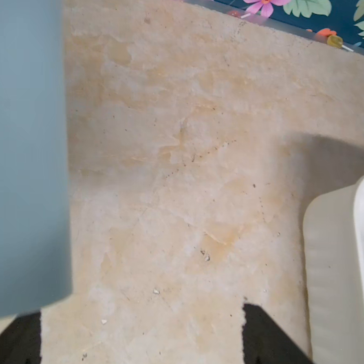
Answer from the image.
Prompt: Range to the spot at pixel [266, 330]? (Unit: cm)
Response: 8.7 cm

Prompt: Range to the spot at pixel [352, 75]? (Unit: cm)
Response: 41.5 cm

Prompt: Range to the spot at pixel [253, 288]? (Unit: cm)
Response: 26.7 cm

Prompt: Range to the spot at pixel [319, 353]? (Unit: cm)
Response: 26.7 cm

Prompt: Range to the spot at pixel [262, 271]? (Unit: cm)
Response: 27.5 cm

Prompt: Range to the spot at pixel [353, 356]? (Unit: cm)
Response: 23.3 cm

